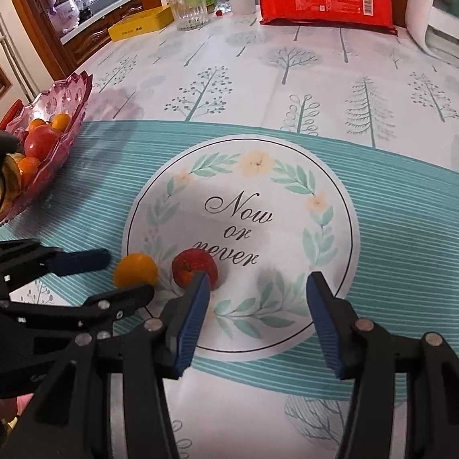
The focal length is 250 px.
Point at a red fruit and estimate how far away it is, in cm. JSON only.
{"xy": [193, 260], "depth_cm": 16.1}
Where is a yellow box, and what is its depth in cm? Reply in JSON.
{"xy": [155, 19], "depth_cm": 42.6}
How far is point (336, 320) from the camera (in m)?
0.08
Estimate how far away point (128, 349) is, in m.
0.06
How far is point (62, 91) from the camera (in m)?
0.27
